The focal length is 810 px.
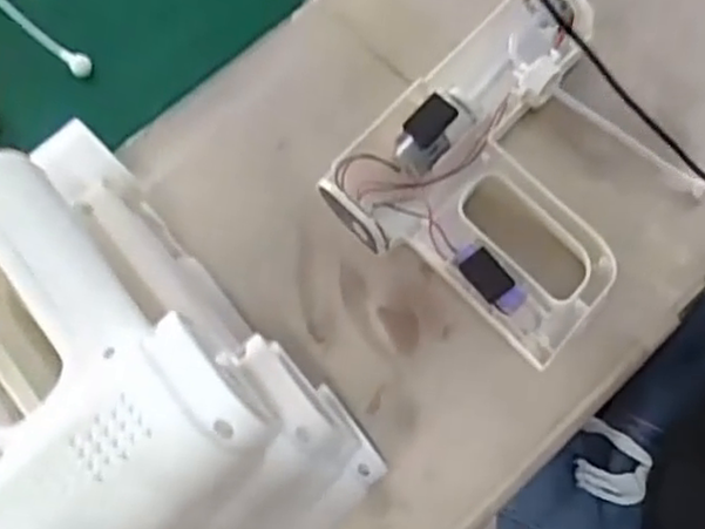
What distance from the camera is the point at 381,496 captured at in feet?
1.52

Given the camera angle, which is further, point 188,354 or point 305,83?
point 305,83

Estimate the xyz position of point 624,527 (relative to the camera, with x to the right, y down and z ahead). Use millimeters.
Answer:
(202, 195, 571)

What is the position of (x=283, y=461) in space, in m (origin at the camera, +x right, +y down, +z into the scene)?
(-0.031, 0.091, 0.374)

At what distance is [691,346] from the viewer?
613 mm

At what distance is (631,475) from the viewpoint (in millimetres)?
582

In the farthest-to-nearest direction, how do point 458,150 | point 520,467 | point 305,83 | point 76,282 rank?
point 305,83 → point 458,150 → point 520,467 → point 76,282

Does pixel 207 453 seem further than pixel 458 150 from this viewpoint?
No

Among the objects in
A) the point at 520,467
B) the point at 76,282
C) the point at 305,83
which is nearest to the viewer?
the point at 76,282

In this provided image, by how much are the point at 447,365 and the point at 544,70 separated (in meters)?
0.20

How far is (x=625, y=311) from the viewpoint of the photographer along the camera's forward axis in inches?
19.42

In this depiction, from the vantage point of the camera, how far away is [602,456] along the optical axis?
1.967ft

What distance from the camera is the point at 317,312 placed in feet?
1.69

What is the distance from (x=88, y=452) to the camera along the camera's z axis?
314mm

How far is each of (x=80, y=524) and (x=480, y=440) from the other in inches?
9.62

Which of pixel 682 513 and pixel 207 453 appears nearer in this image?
pixel 207 453

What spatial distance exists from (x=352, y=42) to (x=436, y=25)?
0.07m

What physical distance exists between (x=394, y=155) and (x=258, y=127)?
10.0cm

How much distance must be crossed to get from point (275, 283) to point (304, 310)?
0.089 ft

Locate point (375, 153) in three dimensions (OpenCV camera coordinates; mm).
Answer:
(17, -70, 515)

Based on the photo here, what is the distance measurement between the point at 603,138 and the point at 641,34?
0.09 m

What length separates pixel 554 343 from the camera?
1.528 feet

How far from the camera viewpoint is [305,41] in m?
0.58
